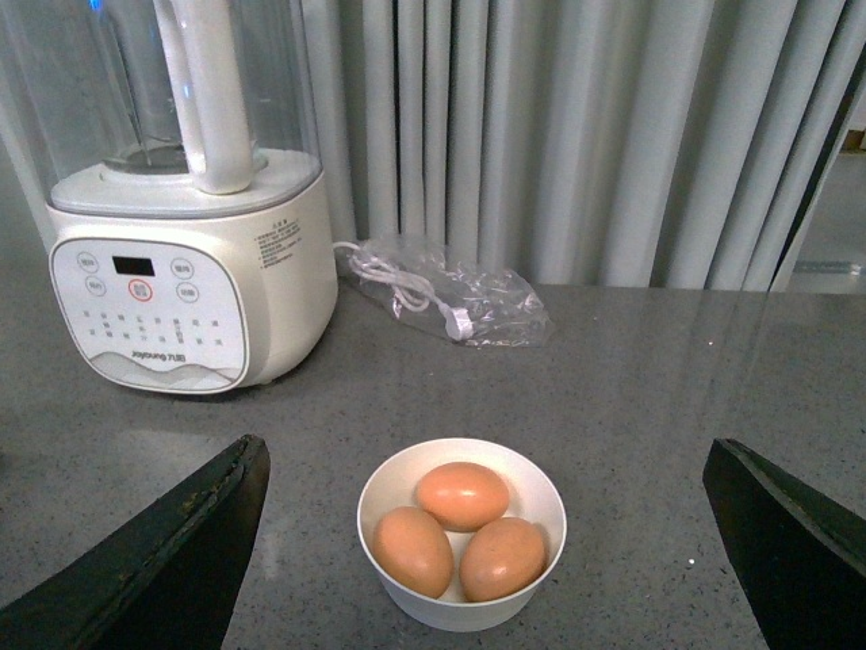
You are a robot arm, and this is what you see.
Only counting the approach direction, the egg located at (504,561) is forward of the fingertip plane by eleven centimetres.
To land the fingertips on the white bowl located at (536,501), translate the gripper five centimetres right, nineteen centimetres down and sixteen centimetres forward.
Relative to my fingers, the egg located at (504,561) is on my right.
